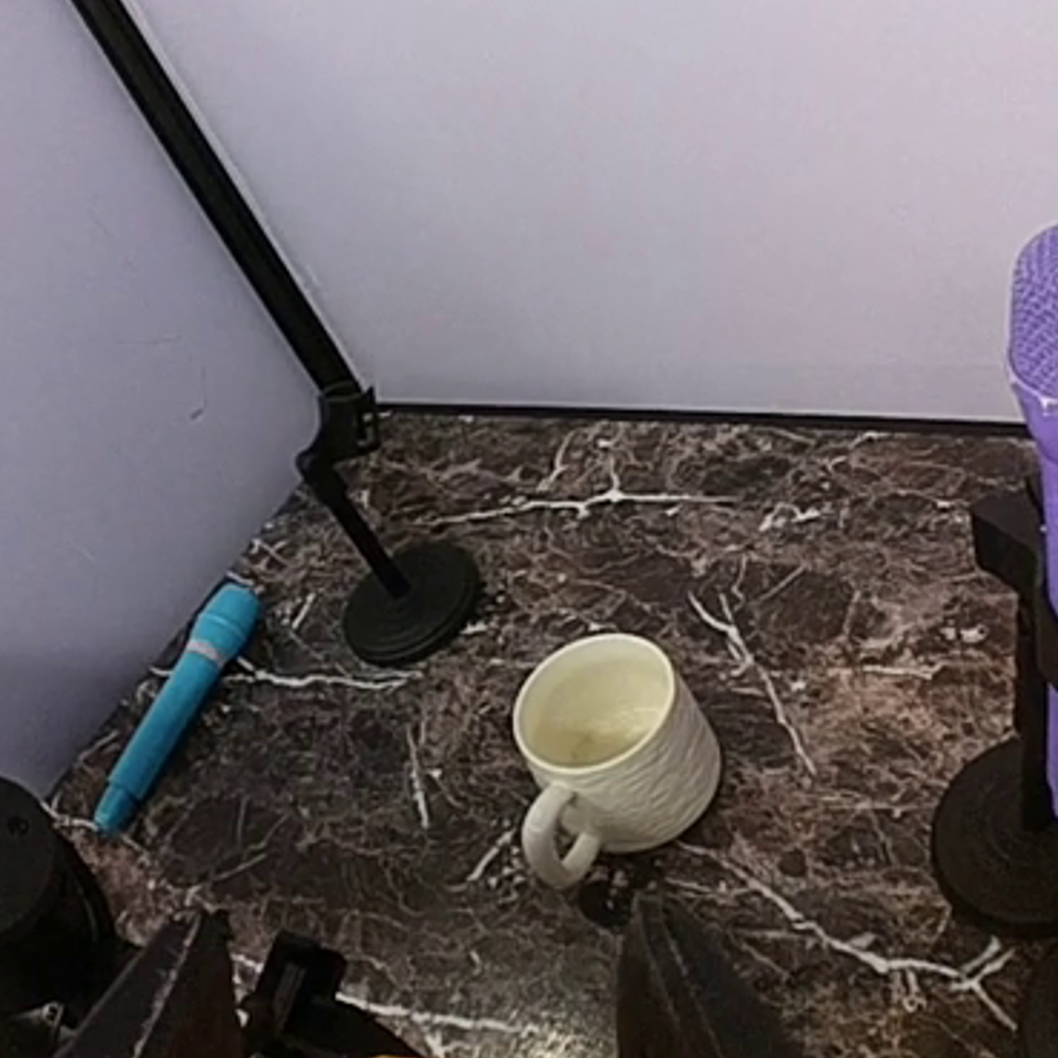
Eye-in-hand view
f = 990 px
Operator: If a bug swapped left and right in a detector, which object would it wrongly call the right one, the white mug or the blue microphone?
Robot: The blue microphone
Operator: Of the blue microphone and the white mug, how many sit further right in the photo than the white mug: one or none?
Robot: None
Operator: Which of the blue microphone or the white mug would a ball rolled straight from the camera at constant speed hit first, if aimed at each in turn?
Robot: The white mug
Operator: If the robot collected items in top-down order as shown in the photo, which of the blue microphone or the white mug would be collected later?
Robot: The white mug
